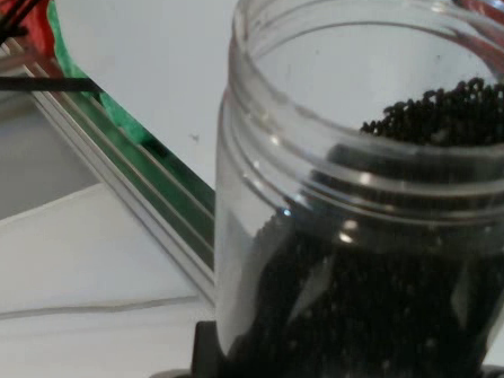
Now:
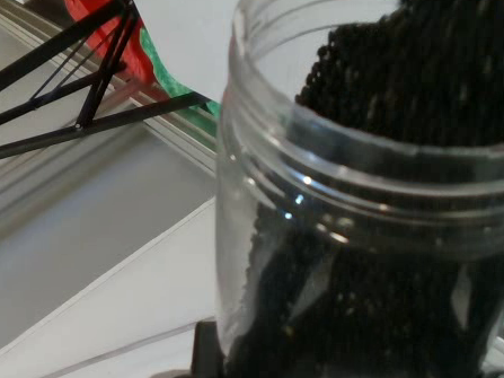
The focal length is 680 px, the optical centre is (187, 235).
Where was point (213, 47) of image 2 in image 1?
[119, 40]
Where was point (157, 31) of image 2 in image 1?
[66, 6]
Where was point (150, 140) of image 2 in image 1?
[34, 115]
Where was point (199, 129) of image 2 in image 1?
[87, 117]
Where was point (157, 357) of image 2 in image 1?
out of view
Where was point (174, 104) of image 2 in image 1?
[66, 84]
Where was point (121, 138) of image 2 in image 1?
[3, 104]
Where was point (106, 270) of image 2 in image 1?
out of view
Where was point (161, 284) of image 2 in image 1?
[8, 265]
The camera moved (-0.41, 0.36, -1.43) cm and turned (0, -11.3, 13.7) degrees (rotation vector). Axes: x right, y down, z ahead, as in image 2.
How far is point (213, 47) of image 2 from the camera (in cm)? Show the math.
Same point in image 1: (119, 40)
Lens distortion: small
Corrected for the turn = (119, 40) rotated by (0, 11.3, -13.7) degrees = (208, 47)
Disparity in x = 208 - 213 = -5 px, too small to triangulate
Estimated depth ≈ 66.0 cm
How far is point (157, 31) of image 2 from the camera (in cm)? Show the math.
Same point in image 1: (66, 6)
Lens distortion: small
Corrected for the turn = (66, 6) rotated by (0, 11.3, -13.7) degrees = (151, 30)
Disparity in x = 151 - 157 = -6 px, too small to triangulate
Estimated depth ≈ 77.1 cm
